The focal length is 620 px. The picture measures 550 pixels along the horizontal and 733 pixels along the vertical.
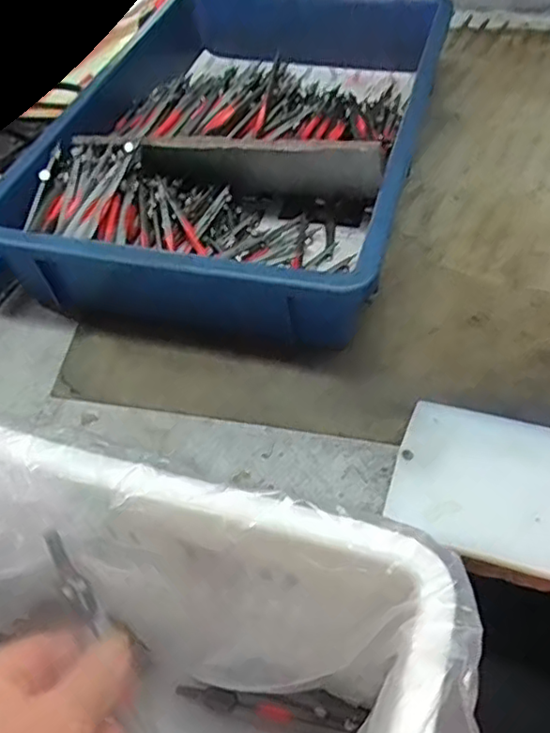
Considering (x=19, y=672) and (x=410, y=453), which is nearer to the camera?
(x=19, y=672)

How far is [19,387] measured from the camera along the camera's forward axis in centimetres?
44.4

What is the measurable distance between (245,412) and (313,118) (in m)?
0.279

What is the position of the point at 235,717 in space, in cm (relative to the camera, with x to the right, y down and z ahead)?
(-2.7, 23.6, 41.2)

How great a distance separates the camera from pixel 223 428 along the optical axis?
1.326 feet

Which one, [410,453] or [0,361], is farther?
[0,361]

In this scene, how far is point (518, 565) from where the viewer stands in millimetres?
326

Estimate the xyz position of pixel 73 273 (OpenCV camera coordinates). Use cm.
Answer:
(-15.0, -6.9, 47.6)

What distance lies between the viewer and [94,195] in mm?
470

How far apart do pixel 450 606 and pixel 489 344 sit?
0.250 metres

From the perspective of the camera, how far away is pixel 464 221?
1.708 ft

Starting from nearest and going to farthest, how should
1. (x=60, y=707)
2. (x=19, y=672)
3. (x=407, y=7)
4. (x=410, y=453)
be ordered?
(x=60, y=707) → (x=19, y=672) → (x=410, y=453) → (x=407, y=7)

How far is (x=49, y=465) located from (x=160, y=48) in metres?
0.536

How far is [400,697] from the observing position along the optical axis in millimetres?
210

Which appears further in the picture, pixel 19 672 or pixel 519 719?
pixel 519 719

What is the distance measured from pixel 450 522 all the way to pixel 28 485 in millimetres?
221

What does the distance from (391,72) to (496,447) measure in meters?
0.487

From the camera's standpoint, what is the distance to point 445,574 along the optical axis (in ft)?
0.773

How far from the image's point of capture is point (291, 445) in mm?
391

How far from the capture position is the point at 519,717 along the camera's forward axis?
0.371m

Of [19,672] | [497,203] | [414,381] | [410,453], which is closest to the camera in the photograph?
[19,672]

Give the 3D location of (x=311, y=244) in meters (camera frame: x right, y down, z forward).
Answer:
(0.030, -0.098, 0.506)

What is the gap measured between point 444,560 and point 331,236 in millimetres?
324
